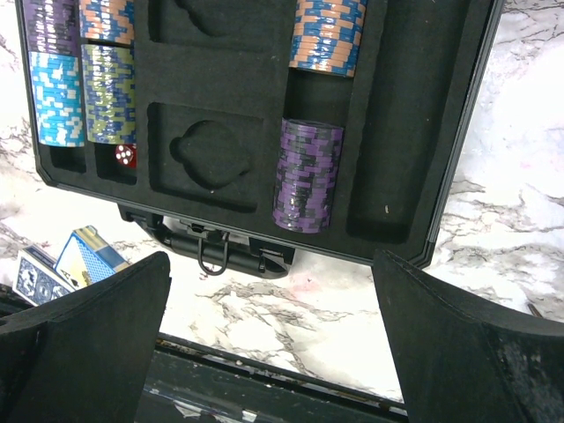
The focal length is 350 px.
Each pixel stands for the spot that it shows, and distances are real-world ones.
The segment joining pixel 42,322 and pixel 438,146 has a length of 19.9 cm.
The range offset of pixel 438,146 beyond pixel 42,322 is 12.4 cm.
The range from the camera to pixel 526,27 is 21.1 cm.
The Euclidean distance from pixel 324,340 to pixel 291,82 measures 23.1 cm.
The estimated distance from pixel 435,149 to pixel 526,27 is 10.0 cm.
